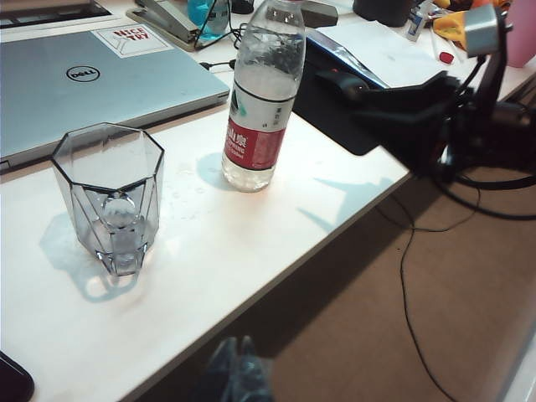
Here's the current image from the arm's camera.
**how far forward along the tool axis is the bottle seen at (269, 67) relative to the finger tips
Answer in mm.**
approx. 275 mm

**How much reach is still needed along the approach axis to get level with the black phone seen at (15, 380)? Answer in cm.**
approx. 10.0 cm

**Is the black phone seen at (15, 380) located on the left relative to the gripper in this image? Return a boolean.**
true

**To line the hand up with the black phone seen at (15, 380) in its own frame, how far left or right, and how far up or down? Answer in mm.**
169 mm left and 152 mm down

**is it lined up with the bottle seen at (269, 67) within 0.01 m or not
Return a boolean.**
false

